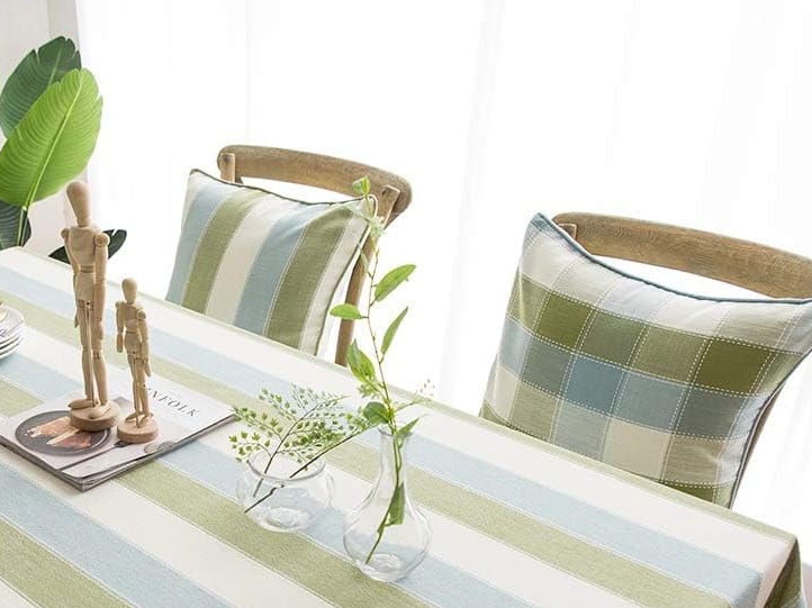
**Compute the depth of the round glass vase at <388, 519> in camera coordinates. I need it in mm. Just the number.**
1643

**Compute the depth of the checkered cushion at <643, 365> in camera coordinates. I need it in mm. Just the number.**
2095

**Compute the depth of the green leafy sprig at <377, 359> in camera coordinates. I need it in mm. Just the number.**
1621

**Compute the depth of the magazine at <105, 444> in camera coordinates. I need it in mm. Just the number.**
1929

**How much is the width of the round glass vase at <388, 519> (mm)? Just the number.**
91

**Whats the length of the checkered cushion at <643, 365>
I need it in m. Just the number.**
0.394

